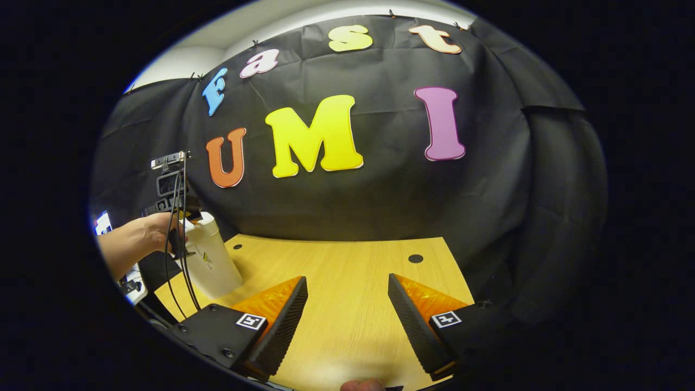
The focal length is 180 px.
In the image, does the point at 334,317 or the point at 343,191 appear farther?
the point at 343,191

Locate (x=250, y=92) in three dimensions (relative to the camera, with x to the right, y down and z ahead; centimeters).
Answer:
(-46.7, -59.0, 56.7)

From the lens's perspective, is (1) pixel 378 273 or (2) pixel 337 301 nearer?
(2) pixel 337 301

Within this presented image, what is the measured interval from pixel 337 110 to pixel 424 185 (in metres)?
0.43

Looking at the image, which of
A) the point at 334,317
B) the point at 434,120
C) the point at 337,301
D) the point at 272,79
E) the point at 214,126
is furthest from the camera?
the point at 214,126

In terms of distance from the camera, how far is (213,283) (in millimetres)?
369

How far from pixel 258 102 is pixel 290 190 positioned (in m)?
0.49

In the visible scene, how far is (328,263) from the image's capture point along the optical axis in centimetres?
60.2

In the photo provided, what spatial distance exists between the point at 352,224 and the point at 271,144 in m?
0.49

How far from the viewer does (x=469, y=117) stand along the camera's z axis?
0.44 m

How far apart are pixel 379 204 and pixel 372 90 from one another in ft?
1.58

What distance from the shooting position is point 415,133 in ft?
1.65

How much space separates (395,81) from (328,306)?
854mm

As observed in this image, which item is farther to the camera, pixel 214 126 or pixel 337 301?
pixel 214 126

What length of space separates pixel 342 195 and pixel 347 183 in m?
0.06

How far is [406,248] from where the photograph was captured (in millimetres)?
639

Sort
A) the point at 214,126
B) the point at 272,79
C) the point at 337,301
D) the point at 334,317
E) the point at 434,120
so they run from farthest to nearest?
the point at 214,126 → the point at 272,79 → the point at 434,120 → the point at 337,301 → the point at 334,317

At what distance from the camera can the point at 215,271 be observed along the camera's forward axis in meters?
0.39

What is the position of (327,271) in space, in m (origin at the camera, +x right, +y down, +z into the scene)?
(-0.071, 0.277, 0.559)

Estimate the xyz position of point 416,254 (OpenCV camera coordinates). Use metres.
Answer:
(0.257, 0.226, 0.588)

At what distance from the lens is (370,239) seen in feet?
2.39

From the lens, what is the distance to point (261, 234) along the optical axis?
0.83m

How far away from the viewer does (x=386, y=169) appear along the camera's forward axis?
0.57m
